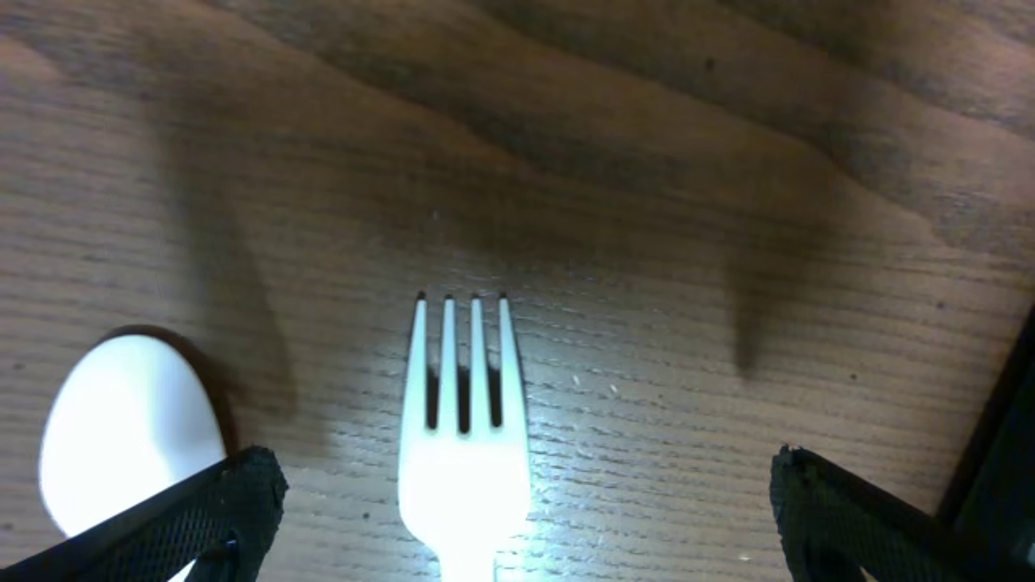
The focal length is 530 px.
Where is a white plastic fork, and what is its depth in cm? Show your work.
Position in the image: (464, 477)
Endpoints: (401, 439), (526, 439)
Apparent size = 526 − 401 = 125 px
Physical size ≈ 2.4 cm
Depth = focal length × physical size / apparent size = 530 × 2.4 / 125 = 10.2 cm
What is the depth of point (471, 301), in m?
0.101
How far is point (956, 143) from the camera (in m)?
0.100
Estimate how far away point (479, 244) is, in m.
0.098
